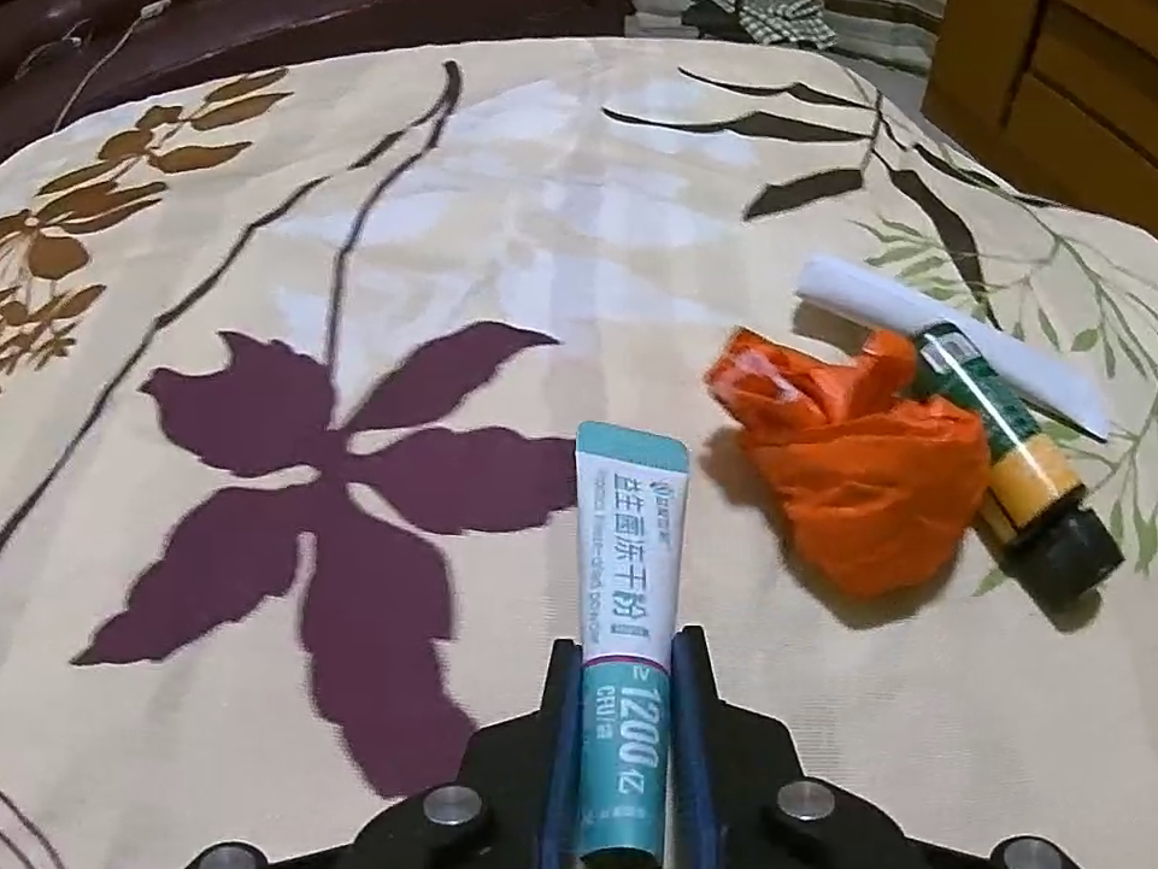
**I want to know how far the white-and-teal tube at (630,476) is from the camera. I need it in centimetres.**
14.4

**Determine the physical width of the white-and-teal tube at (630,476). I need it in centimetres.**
1.4

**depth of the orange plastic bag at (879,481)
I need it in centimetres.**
12.5

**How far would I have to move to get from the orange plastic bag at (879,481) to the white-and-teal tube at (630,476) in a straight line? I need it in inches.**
1.9

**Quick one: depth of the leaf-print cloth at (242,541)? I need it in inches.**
5.6

